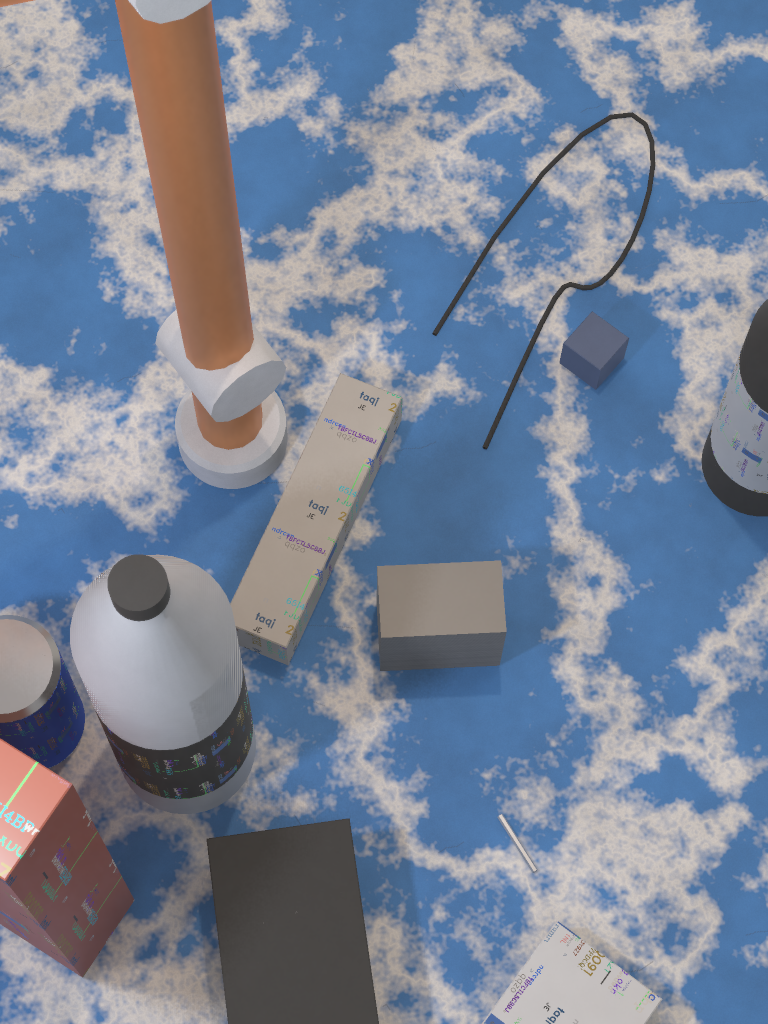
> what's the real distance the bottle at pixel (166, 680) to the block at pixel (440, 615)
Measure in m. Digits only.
0.25
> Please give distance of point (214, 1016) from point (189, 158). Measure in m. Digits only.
0.54
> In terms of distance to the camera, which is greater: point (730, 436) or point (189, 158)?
point (730, 436)
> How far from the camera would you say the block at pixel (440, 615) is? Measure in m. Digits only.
1.28
